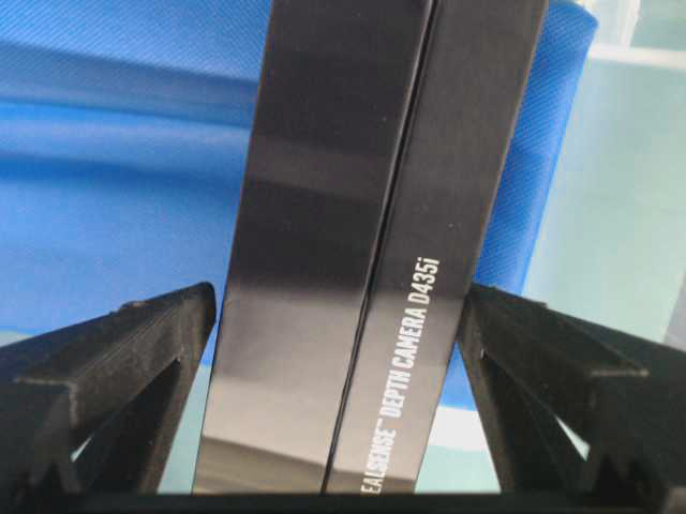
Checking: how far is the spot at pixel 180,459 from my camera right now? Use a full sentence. The spot at pixel 180,459 lies at roughly 11.4 in from the camera.
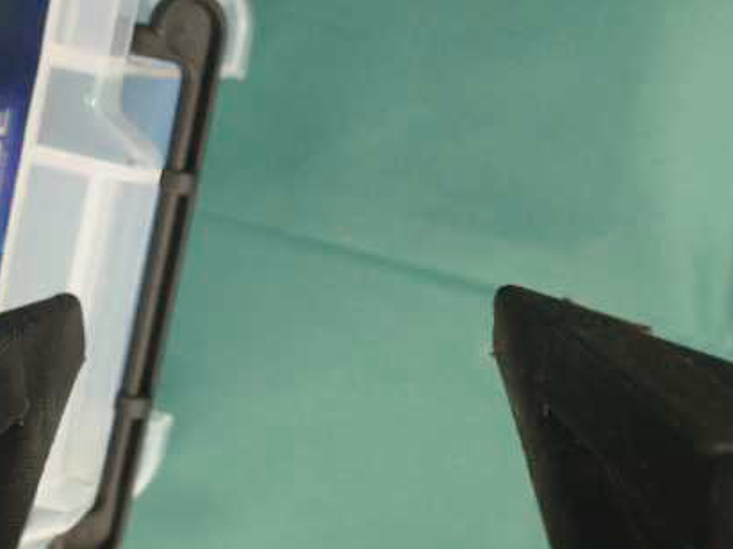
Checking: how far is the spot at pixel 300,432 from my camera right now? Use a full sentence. The spot at pixel 300,432 lies at roughly 15.9 in from the camera.
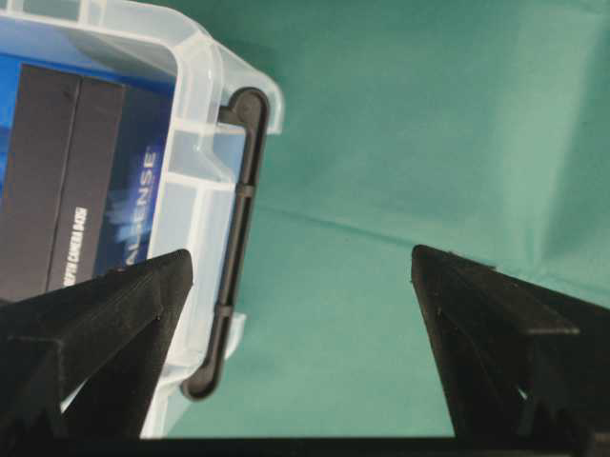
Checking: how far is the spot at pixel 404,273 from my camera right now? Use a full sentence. The spot at pixel 404,273 lies at roughly 15.4 in from the camera.
